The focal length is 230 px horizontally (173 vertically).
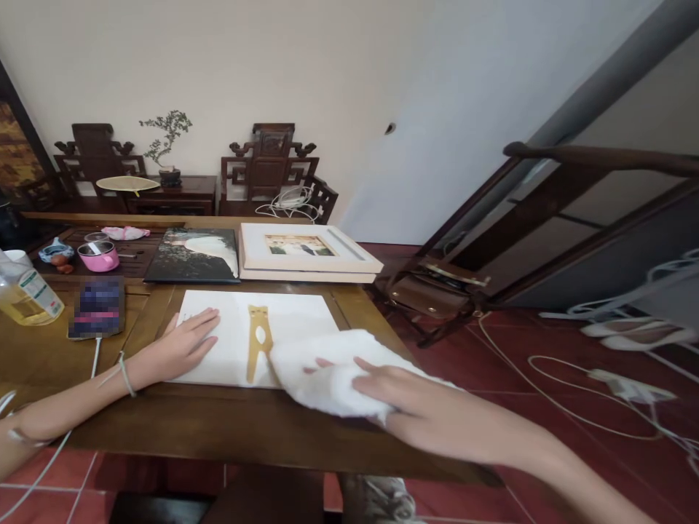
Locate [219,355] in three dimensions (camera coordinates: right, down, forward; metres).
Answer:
(-0.155, 0.173, 0.282)

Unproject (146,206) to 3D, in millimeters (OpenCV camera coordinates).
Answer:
(-949, -411, 919)

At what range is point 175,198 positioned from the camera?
0.974 metres

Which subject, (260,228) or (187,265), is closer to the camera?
(187,265)

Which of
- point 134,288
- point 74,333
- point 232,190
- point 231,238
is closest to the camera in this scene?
point 74,333

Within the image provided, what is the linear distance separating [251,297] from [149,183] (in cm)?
111.2

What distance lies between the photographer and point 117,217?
2.323 feet

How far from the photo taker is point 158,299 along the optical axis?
0.330m

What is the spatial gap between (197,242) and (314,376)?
45.9cm

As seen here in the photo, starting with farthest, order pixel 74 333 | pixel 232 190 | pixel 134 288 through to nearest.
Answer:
pixel 232 190
pixel 134 288
pixel 74 333

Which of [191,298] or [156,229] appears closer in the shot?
[191,298]

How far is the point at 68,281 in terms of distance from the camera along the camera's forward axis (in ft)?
0.865

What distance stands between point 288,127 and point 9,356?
159.7 centimetres

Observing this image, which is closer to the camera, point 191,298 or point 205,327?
point 205,327

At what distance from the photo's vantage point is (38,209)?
65.4 cm

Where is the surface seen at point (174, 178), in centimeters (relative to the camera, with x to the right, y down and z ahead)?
(-78.0, -57.8, 95.2)

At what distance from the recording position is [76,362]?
0.604 ft

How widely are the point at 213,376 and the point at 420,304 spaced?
2.998ft

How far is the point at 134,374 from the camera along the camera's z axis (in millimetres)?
177

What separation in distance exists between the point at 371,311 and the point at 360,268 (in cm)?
10.8

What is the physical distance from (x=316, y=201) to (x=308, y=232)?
0.812 metres

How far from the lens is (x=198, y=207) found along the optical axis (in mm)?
998

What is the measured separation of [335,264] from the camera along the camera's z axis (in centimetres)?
52.2
